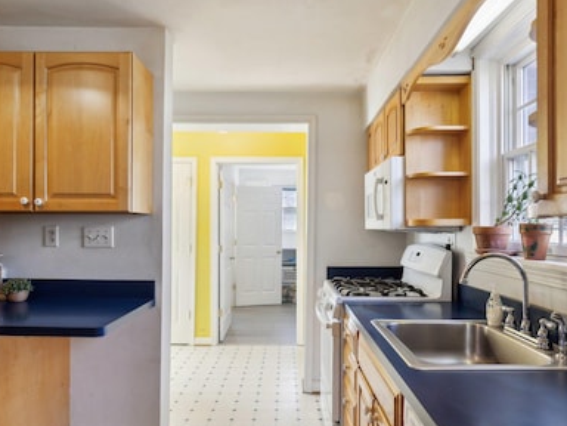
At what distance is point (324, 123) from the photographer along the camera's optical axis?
11.3 ft

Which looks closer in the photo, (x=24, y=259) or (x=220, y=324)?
(x=24, y=259)

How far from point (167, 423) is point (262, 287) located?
463 cm

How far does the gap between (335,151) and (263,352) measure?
222cm

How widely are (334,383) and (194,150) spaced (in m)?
3.20

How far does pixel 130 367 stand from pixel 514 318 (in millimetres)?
1885

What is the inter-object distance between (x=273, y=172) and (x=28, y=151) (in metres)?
5.19

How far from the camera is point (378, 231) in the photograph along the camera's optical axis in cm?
336

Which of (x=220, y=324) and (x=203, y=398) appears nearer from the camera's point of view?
(x=203, y=398)

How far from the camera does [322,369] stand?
10.4 ft

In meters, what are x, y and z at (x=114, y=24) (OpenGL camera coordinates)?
(-0.89, 0.99, -2.42)

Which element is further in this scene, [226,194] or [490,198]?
[226,194]

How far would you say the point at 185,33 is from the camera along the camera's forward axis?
2.49 meters

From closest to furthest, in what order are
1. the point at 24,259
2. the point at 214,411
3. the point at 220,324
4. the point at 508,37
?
the point at 508,37
the point at 24,259
the point at 214,411
the point at 220,324

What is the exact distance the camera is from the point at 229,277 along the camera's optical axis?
18.3 feet

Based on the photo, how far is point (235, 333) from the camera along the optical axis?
5239mm

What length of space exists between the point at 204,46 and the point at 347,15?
0.85 meters

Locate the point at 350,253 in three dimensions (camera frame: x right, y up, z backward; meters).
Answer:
(0.51, -0.32, -3.37)

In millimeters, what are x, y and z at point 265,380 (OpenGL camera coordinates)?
(-152, -1393, -3584)

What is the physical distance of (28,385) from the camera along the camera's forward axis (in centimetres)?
202

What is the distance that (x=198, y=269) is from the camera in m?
4.78

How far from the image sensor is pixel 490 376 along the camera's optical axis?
44.0 inches

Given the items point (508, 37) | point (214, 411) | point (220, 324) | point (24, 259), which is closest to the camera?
point (508, 37)
